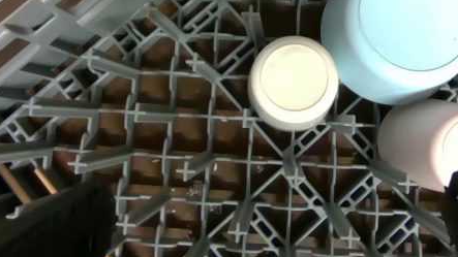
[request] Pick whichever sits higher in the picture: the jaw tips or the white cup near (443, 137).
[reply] the white cup near (443, 137)
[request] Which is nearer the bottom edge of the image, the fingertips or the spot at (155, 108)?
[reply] the fingertips
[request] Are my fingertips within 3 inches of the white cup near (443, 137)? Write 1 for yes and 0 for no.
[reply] 0
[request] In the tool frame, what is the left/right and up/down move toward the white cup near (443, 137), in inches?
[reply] right by 4.4 inches and down by 2.1 inches
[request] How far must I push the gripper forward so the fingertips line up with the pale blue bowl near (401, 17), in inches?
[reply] 6.3 inches
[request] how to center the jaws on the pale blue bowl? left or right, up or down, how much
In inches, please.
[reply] right by 3.5 inches and up by 0.6 inches
